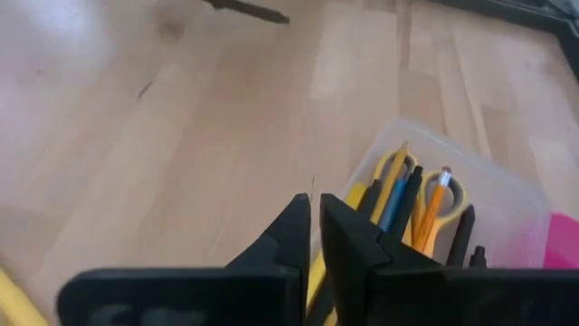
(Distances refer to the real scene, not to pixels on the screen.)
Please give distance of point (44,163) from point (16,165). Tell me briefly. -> Close to 17 mm.
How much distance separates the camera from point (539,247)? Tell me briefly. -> Looks like 195 mm.
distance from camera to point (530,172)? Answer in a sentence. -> The camera is 281 mm from point (530,172).
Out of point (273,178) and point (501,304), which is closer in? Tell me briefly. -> Going with point (501,304).
